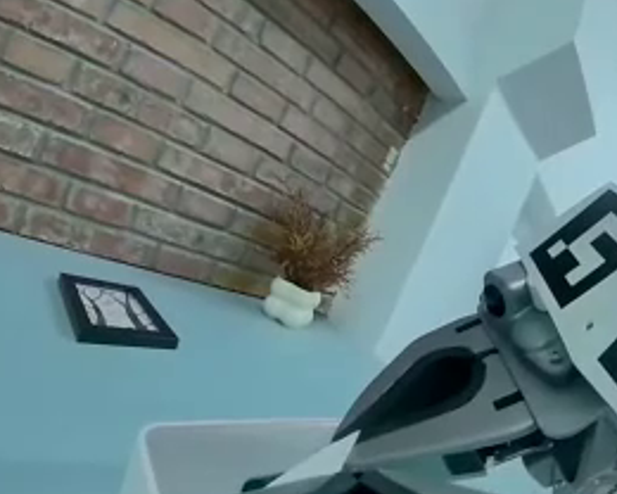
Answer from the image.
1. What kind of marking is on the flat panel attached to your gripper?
It has a blocky black-and-white square pattern, like a fiducial tag.
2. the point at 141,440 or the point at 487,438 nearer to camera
The point at 487,438 is closer.
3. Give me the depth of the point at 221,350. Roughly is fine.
Maybe 46 cm.
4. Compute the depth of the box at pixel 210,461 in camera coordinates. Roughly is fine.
I'd say 19 cm.
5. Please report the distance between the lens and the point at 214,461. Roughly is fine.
About 19 cm.
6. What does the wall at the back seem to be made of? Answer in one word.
Brick
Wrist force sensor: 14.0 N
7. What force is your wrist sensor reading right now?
14.0 N
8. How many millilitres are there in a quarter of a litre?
There are 250 millilitres in a quarter of a litre.
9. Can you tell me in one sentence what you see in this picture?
A grey gripper is held over a pale container, with a dark-framed picture and a pale vase of dried brown stems on a bluish surface in front of a brick wall.
